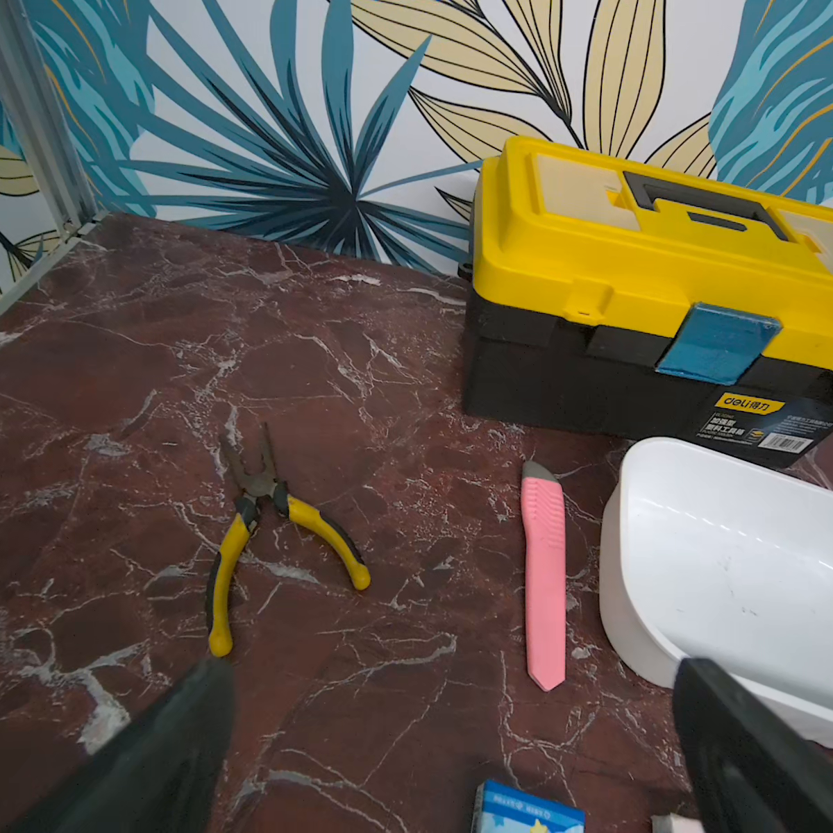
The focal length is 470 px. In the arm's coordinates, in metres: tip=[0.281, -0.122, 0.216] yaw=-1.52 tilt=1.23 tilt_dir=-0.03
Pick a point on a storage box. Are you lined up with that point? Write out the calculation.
Storage box: at (713, 314)
Spot straight below the gripper: (359, 800)
Offset right in the image ≈ 0.191 m
Offset up in the image ≈ 0.234 m
Image right, in the arm's axes = (cos(yaw), sin(yaw)) = (cos(-1.52), sin(-1.52)) = (0.051, -0.999)
Image up, in the arm's axes = (-sin(yaw), cos(yaw)) = (0.999, 0.051)
Move = offset right × image right + offset up × image up = 0.191 × (0.051, -0.999) + 0.234 × (0.999, 0.051) = (0.244, -0.179) m
New position = tip + move = (0.281, -0.122) + (0.244, -0.179) = (0.525, -0.301) m
Length of the move = √(0.244² + (-0.179)²) = 0.303 m
Lined up (within 0.02 m)? 0.303 ≥ 0.02, so no
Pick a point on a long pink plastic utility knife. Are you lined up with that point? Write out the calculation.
Long pink plastic utility knife: at (543, 493)
Spot straight below the gripper: (359, 800)
Offset right in the image ≈ 0.118 m
Offset up in the image ≈ 0.183 m
Image right, in the arm's axes = (cos(yaw), sin(yaw)) = (cos(-1.52), sin(-1.52)) = (0.051, -0.999)
Image up, in the arm's axes = (-sin(yaw), cos(yaw)) = (0.999, 0.051)
Move = offset right × image right + offset up × image up = 0.118 × (0.051, -0.999) + 0.183 × (0.999, 0.051) = (0.189, -0.109) m
New position = tip + move = (0.281, -0.122) + (0.189, -0.109) = (0.470, -0.231) m
Length of the move = √(0.189² + (-0.109)²) = 0.218 m
Lined up (within 0.02 m)? 0.218 ≥ 0.02, so no
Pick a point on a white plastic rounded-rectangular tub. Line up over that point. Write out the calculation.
White plastic rounded-rectangular tub: at (755, 570)
Spot straight below the gripper: (359, 800)
Offset right in the image ≈ 0.295 m
Offset up in the image ≈ 0.141 m
Image right, in the arm's axes = (cos(yaw), sin(yaw)) = (cos(-1.52), sin(-1.52)) = (0.051, -0.999)
Image up, in the arm's axes = (-sin(yaw), cos(yaw)) = (0.999, 0.051)
Move = offset right × image right + offset up × image up = 0.295 × (0.051, -0.999) + 0.141 × (0.999, 0.051) = (0.156, -0.288) m
New position = tip + move = (0.281, -0.122) + (0.156, -0.288) = (0.437, -0.410) m
Length of the move = √(0.156² + (-0.288)²) = 0.328 m
Lined up already (within 0.02 m)? 0.328 ≥ 0.02, so no
